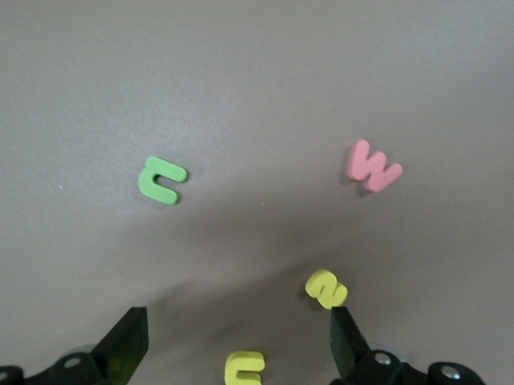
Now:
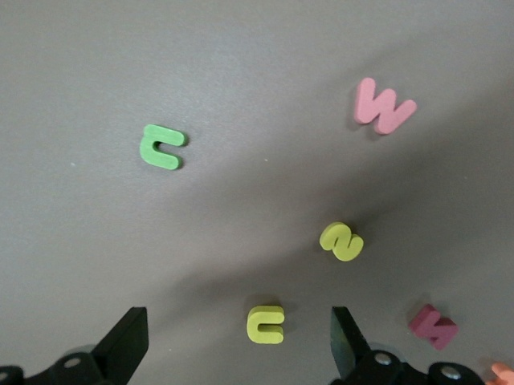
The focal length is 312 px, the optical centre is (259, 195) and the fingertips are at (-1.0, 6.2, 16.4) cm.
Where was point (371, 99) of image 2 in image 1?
[364, 159]
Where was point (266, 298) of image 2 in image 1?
[247, 344]
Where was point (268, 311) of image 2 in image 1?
[248, 357]
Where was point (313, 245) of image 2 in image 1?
[298, 291]
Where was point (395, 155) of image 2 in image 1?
[380, 211]
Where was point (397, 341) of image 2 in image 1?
out of view
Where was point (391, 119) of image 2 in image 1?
[380, 179]
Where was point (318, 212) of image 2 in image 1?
[307, 258]
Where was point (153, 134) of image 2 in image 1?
[155, 167]
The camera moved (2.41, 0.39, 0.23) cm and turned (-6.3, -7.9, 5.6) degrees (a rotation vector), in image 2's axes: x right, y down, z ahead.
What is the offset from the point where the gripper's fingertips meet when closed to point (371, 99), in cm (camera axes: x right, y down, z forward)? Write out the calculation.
Same point in image 1: (364, 159)
Lens distortion: small
Without the rotation = (364, 159) rotated by (6.3, 7.9, -5.6) degrees = (411, 107)
Disparity in x = 411 − 371 = 40 px
Pixels from centre = 411 − 259 = 152 px
Depth = (focal length × move right − pixels from centre × move ahead) / disparity = (312 × 2.41 − 152 × 0.23) / 40 = (751.92 − 34.96) / 40 = 716.96 / 40 = 17.9 cm
Right of the camera = (x − centre x) × depth / focal length = (371 − 259) × 17.9 / 312 = 6.4 cm
Down from the camera = (y − centre y) × depth / focal length = (99 − 195) × 17.9 / 312 = -5.5 cm
From the fingertips = (right, down, depth) − fingertips = (6.4, -5.5, 17.9) − (-1.0, 6.2, 16.4) = (7.4, -11.7, 1.5) cm
Is that point where the fingertips would close? no
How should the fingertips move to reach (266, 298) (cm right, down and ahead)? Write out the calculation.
Same point in image 1: (247, 344)
Lens distortion: small
Without the rotation = (247, 344) rotated by (6.3, 7.9, -5.6) degrees = (302, 303)
Disparity in x = 302 − 266 = 36 px
Pixels from centre = 302 − 259 = 43 px
Depth = (focal length × move right − pixels from centre × move ahead) / disparity = (312 × 2.41 − 43 × 0.23) / 36 = (751.92 − 9.89) / 36 = 742.03 / 36 = 20.6 cm
Right of the camera = (x − centre x) × depth / focal length = (266 − 259) × 20.6 / 312 = 0.5 cm
Down from the camera = (y − centre y) × depth / focal length = (298 − 195) × 20.6 / 312 = 6.8 cm
From the fingertips = (right, down, depth) − fingertips = (0.5, 6.8, 20.6) − (-1.0, 6.2, 16.4) = (1.5, 0.6, 4.2) cm
Is that point where the fingertips would close? no
